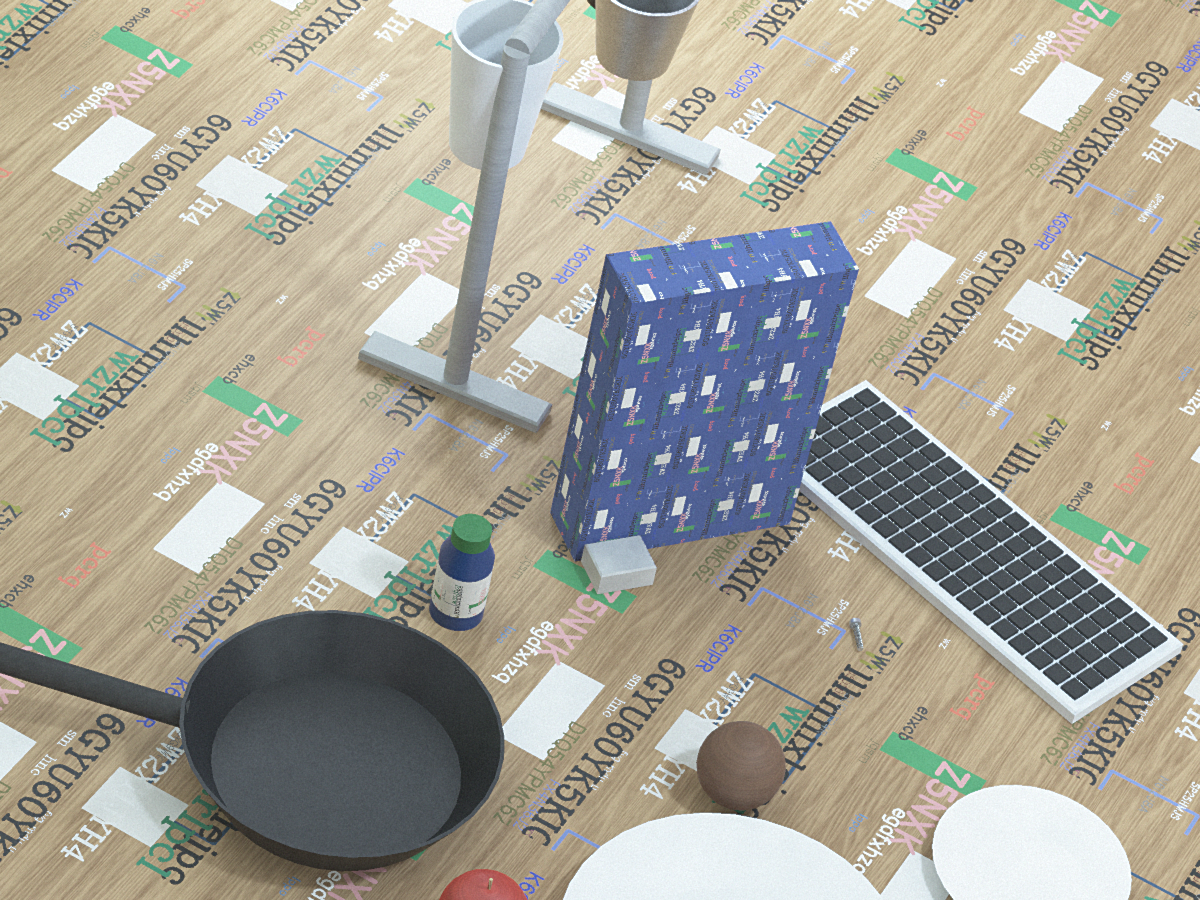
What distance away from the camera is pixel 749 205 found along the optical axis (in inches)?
146.76

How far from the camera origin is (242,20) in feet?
12.453

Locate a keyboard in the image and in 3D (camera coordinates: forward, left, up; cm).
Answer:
(978, 556), at (344.7, -30.2, -8.5)

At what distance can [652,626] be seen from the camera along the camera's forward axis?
3356mm

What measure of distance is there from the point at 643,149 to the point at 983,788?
74.1 centimetres

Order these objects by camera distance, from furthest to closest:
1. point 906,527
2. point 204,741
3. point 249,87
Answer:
point 249,87 > point 906,527 > point 204,741

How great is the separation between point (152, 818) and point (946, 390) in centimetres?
83.0

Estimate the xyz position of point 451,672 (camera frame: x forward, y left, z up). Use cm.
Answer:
(324.1, 11.1, -16.7)

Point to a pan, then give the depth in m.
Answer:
(321, 734), 3.218 m

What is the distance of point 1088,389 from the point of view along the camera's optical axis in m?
3.629

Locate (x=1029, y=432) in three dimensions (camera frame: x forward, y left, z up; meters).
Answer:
(3.580, -0.356, 0.014)

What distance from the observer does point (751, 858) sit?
318.7cm

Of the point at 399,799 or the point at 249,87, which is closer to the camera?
the point at 399,799

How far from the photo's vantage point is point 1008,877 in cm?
322.6

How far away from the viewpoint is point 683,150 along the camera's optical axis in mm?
3747

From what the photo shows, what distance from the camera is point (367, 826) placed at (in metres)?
3.163

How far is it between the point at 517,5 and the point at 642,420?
33.5 cm

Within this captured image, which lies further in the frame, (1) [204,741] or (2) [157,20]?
(2) [157,20]

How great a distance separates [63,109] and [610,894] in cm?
93.6
